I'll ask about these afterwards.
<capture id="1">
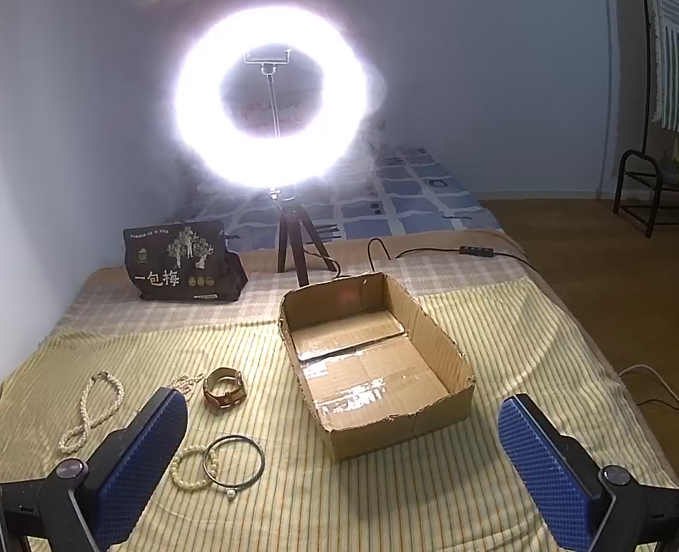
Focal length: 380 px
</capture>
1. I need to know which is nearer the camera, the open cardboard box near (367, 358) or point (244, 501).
Point (244, 501)
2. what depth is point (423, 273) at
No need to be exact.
About 27 in
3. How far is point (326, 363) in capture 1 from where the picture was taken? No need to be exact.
About 19 in
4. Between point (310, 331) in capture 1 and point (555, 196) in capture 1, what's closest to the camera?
Point (310, 331) in capture 1
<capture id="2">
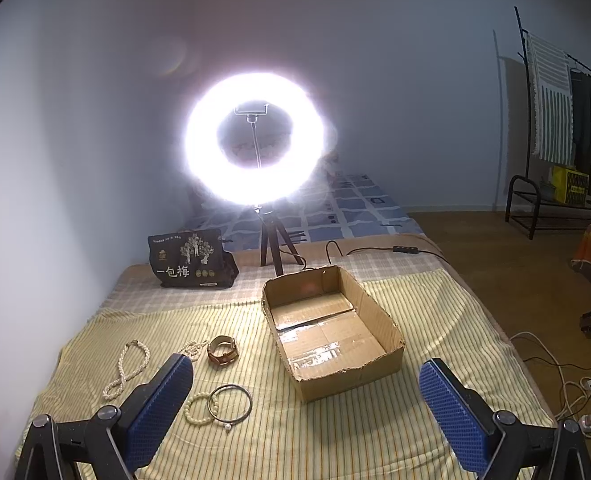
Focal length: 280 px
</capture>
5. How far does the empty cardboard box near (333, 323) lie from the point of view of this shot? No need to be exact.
About 19 in
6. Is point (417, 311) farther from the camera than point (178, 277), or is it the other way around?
Point (178, 277)
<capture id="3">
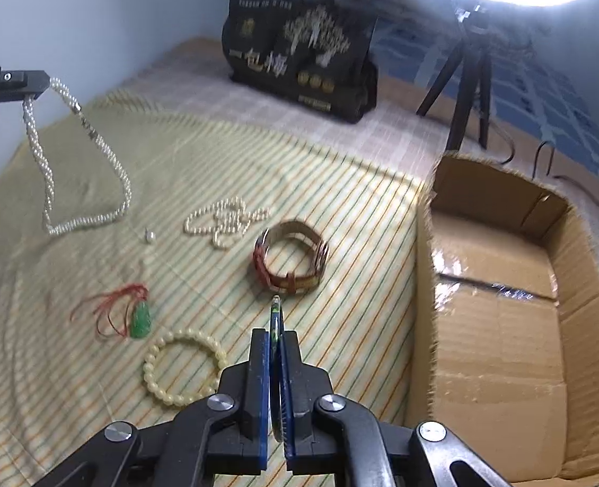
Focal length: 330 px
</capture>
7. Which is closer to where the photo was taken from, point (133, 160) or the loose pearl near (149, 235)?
The loose pearl near (149, 235)
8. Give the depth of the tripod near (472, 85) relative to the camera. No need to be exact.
About 12 in
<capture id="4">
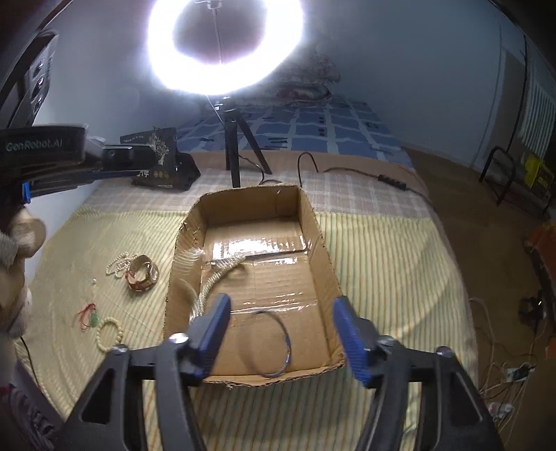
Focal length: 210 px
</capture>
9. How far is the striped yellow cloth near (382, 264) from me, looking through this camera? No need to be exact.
About 11 in
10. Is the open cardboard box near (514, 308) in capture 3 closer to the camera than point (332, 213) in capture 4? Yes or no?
Yes
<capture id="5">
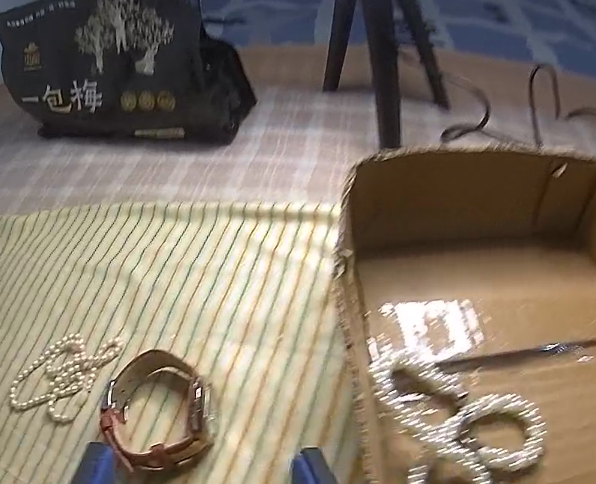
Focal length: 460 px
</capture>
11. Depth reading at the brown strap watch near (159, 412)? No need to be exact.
About 8 in
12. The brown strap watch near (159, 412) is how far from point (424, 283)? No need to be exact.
About 6 in
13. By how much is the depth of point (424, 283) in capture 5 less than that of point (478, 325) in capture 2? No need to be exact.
7 in
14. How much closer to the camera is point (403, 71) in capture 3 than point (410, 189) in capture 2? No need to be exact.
53 in
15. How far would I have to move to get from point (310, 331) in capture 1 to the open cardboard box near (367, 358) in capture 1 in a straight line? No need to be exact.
About 4 in
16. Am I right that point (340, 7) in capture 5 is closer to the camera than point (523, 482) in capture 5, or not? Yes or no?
No
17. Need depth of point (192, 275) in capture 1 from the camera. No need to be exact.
About 25 in
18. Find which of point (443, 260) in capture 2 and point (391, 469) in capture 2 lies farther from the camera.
Point (443, 260) in capture 2
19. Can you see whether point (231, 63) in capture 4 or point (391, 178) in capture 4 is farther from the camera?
Point (391, 178) in capture 4
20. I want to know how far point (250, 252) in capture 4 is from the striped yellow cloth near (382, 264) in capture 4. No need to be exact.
About 8 in
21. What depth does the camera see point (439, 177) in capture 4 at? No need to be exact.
About 45 in
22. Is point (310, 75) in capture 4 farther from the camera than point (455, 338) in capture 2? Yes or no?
Yes
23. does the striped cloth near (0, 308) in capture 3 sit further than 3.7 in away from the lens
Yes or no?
Yes
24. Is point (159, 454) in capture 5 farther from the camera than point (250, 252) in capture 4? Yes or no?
No
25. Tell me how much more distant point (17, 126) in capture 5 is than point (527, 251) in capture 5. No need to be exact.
About 8 in
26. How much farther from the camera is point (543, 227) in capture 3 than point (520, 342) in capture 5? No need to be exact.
2 in
